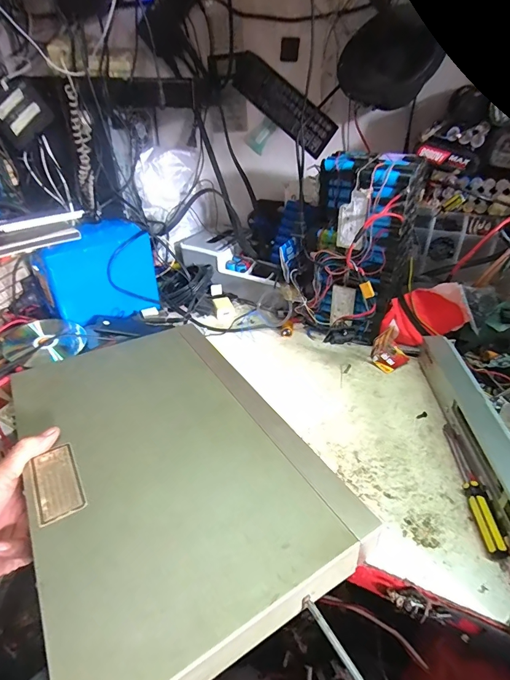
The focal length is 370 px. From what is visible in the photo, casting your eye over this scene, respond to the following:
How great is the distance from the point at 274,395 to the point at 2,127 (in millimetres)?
750

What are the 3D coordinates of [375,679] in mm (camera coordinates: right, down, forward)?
(172, 482, 532)

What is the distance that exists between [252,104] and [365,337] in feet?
1.699

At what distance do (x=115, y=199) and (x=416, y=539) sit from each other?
0.797m

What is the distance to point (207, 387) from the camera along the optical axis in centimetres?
48.2

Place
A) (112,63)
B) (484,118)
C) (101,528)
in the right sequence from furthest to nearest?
(112,63) > (484,118) > (101,528)

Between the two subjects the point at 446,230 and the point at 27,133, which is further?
the point at 27,133

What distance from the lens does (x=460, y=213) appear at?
63.3 centimetres

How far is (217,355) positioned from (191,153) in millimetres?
526

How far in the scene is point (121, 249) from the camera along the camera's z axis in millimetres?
644

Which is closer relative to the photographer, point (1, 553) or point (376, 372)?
point (1, 553)

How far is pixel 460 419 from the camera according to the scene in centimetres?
47.9

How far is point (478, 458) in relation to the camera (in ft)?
1.422

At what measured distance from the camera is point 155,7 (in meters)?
0.712

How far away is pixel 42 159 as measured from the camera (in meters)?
0.792

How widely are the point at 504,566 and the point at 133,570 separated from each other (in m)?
0.340

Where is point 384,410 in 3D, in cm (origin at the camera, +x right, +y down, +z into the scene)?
(18.4, 10.0, 53.0)

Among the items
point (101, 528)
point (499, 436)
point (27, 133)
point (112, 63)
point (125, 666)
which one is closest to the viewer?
point (125, 666)

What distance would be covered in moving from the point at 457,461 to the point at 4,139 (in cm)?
100.0

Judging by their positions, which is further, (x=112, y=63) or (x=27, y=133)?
(x=27, y=133)

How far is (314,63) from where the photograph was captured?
65.1cm

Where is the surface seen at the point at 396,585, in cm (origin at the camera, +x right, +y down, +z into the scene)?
(13.3, 23.2, 35.3)

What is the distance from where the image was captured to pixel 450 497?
0.414m
